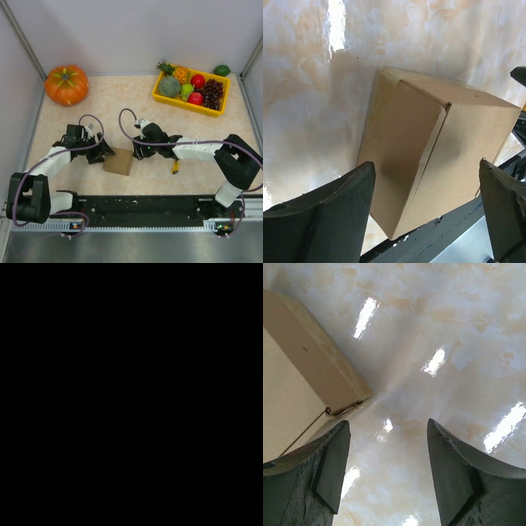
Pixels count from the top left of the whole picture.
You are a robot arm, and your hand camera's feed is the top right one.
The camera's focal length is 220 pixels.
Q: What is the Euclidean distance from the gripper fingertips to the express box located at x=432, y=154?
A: Roughly 2.0 centimeters.
